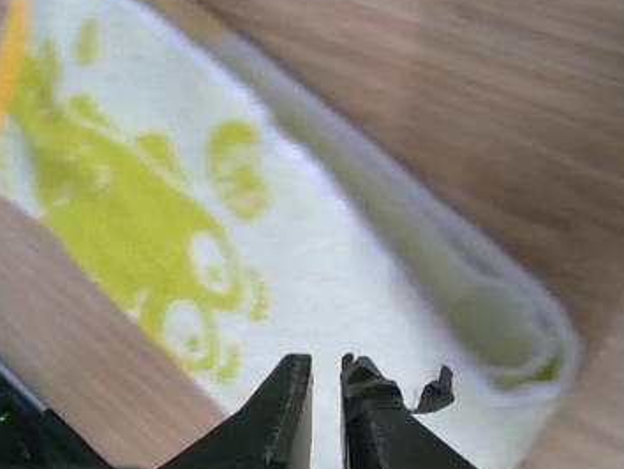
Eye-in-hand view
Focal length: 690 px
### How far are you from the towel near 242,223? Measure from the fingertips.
0.084 m in a straight line.

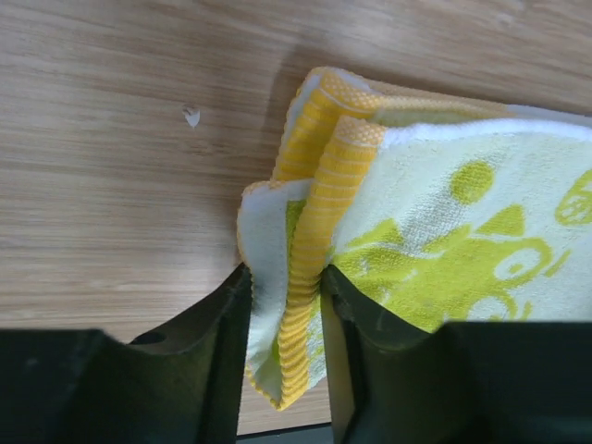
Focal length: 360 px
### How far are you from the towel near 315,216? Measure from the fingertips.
0.039 m in a straight line.

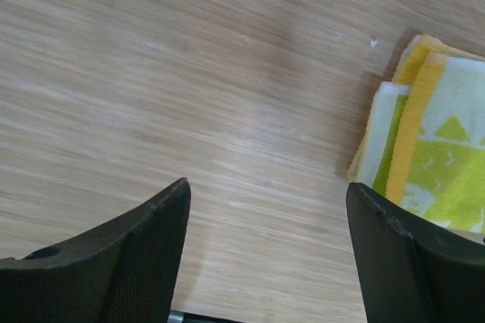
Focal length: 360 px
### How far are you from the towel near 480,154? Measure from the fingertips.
0.178 m in a straight line.

